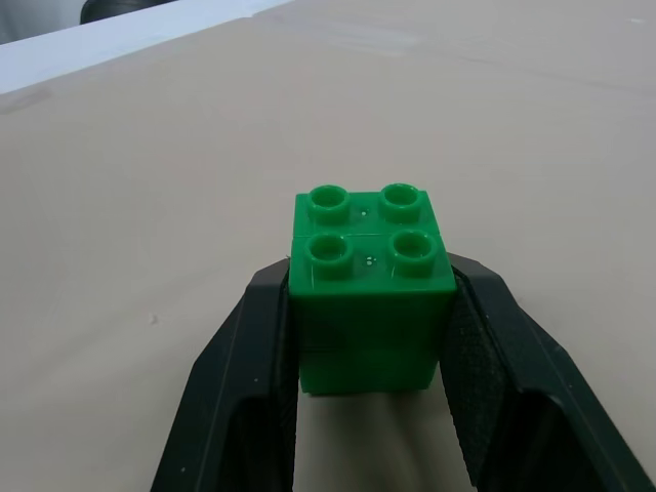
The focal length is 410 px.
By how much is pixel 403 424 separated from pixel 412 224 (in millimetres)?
47

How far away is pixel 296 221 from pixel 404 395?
0.162ft

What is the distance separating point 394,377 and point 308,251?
0.042 metres

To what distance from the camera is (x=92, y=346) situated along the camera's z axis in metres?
0.117

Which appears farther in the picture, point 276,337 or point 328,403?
point 328,403

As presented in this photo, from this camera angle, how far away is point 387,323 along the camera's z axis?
8.0 cm

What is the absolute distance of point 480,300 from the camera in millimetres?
69

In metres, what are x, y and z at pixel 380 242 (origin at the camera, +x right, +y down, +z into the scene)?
(0.011, -0.001, 0.084)

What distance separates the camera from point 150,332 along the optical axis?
120 mm

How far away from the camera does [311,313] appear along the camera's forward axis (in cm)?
7.8

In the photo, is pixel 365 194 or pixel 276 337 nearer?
pixel 276 337

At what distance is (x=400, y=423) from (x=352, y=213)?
0.050 m

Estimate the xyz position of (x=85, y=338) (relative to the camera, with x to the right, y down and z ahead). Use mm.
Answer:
(-72, 27, 119)

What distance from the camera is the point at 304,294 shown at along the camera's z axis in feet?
0.247

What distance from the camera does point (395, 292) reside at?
0.245 ft

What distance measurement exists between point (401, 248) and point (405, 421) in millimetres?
43

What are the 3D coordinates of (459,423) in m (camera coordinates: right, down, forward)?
(0.025, 0.034, 0.077)

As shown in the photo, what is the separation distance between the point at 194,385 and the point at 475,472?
49 millimetres

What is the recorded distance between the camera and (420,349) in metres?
0.087

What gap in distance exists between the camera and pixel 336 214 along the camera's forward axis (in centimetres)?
8.7

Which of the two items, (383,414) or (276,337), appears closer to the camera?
(276,337)
